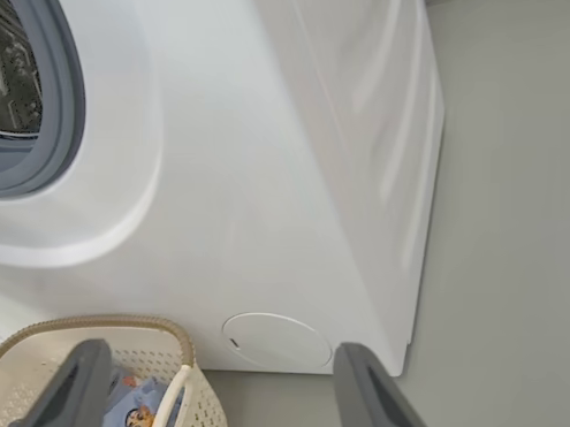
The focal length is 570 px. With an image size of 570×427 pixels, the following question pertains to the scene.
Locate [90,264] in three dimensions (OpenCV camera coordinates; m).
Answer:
(-0.181, 0.047, 0.516)

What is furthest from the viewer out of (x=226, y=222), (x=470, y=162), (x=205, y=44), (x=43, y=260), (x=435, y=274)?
(x=470, y=162)

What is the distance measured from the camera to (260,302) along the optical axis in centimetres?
49.6

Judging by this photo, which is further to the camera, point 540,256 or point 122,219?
point 540,256

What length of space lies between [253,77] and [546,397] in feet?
1.211

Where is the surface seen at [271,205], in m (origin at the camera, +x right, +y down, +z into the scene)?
(-0.010, -0.005, 0.404)

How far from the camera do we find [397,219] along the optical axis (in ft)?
1.786

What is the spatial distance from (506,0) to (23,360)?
0.889 m

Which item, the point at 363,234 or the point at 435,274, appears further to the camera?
the point at 435,274

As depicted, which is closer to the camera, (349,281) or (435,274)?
(349,281)

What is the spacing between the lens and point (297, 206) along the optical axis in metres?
0.399

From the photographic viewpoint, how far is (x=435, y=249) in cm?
65.5

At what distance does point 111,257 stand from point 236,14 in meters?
0.271

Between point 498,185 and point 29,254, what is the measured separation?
520 mm

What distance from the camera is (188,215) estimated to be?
0.433 metres

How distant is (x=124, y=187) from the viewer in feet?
1.462

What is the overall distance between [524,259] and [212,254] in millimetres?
331

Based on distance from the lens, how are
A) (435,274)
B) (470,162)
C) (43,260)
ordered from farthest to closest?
(470,162) → (435,274) → (43,260)

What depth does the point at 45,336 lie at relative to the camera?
60.8cm

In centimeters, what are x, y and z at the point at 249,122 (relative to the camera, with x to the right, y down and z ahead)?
(-2.2, -5.5, 35.6)

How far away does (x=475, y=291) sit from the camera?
600 mm

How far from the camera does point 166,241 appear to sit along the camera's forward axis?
0.464m

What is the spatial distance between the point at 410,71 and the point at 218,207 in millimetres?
299
